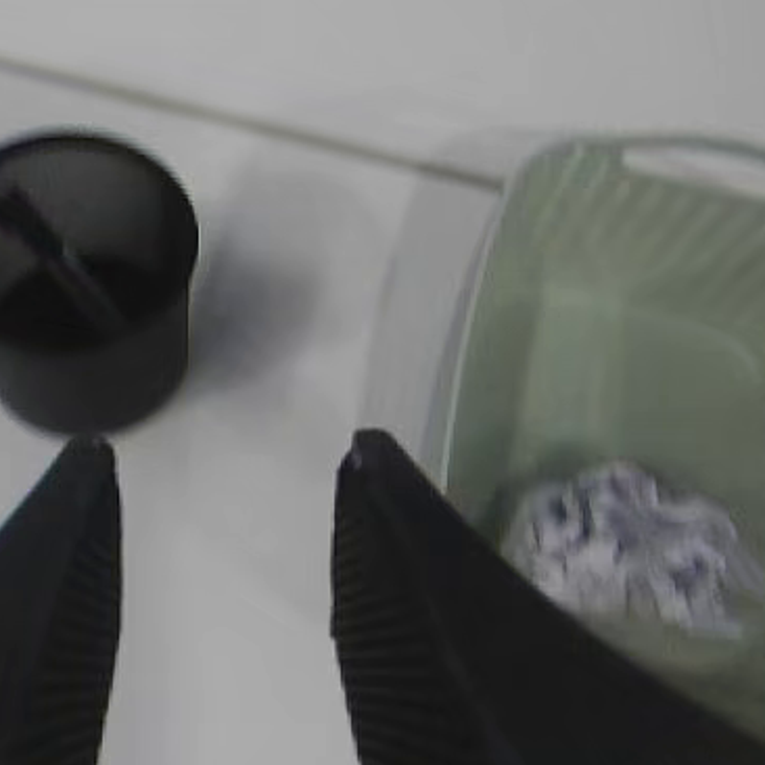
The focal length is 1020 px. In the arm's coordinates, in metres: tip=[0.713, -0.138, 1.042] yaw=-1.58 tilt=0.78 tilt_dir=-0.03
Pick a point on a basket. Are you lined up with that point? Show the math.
Basket: at (646, 352)
Spot straight below the gripper: (191, 577)
Error right in the image ~ 0.182 m
Error up in the image ~ 0.084 m
Image right, in the arm's axes = (cos(yaw), sin(yaw)) = (cos(-1.58), sin(-1.58)) = (-0.009, -1.000)
Image up, in the arm's axes = (-sin(yaw), cos(yaw)) = (1.000, -0.009)
Move = error right * image right + error up * image up = 0.182 * (-0.009, -1.000) + 0.084 * (1.000, -0.009) = (0.082, -0.183) m
Goal = tip + move = (0.713, -0.138) + (0.082, -0.183) = (0.795, -0.321) m
Length of the move = sqrt(0.082**2 + (-0.183)**2) = 0.201 m
Lined up (within 0.02 m)? 0.201 >= 0.02, so no
